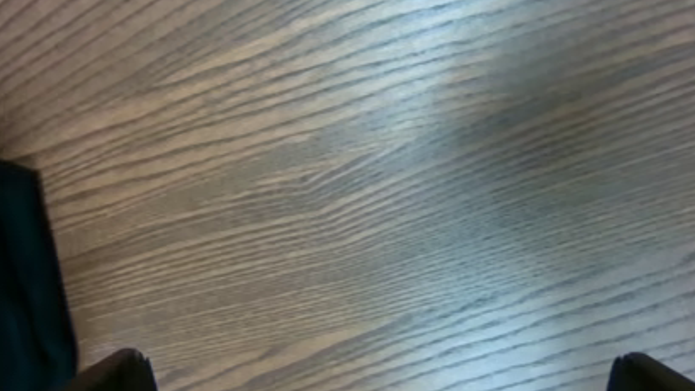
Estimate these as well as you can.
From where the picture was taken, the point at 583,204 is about 25.7 cm away.
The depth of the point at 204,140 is 30.0 cm.
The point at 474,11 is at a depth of 24.2 cm.
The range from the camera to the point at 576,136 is 24.8 cm.
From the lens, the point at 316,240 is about 30.2 cm away.
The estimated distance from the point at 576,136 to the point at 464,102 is 5.4 cm.
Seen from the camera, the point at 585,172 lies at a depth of 25.2 cm.
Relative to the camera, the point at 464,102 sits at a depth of 25.7 cm.
